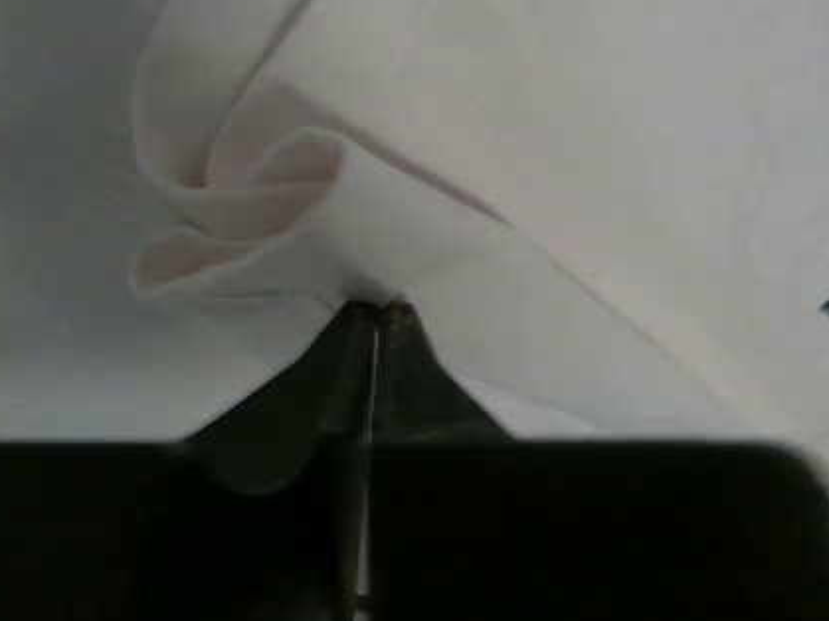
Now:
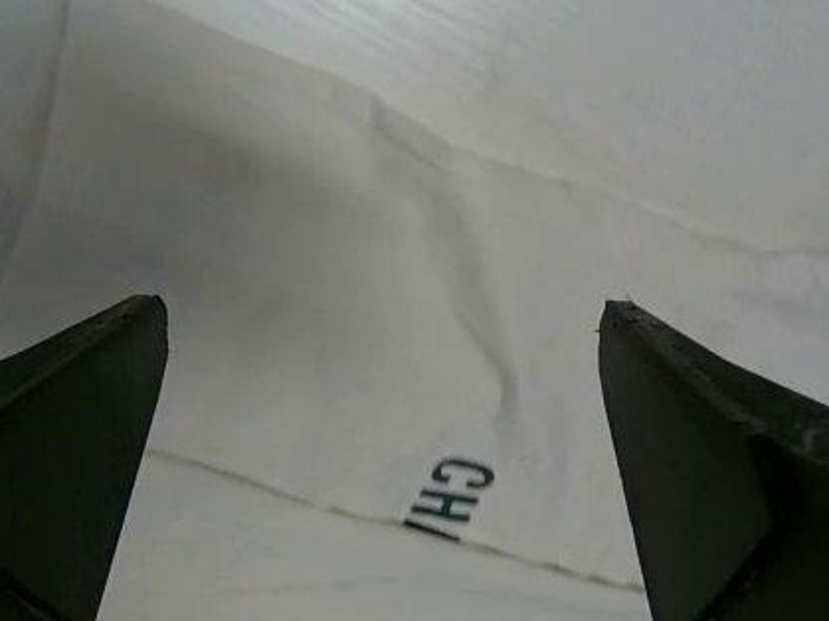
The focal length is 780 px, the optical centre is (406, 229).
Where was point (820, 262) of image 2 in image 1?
out of view
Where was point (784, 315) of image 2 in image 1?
out of view
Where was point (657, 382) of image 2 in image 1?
on the gripper
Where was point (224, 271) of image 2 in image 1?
out of view
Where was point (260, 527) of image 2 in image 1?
[633, 163]
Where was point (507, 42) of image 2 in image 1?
out of view
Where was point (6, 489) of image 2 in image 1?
on the gripper
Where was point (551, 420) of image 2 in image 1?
out of view
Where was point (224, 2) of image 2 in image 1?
out of view
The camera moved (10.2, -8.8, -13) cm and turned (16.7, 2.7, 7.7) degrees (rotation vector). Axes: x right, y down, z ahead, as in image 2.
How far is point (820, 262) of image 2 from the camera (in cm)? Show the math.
Same point in image 1: out of view, so can't triangulate
Depth ≈ 35.3 cm
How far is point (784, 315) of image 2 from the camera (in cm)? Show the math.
Same point in image 1: out of view, so can't triangulate
Depth ≈ 35.7 cm
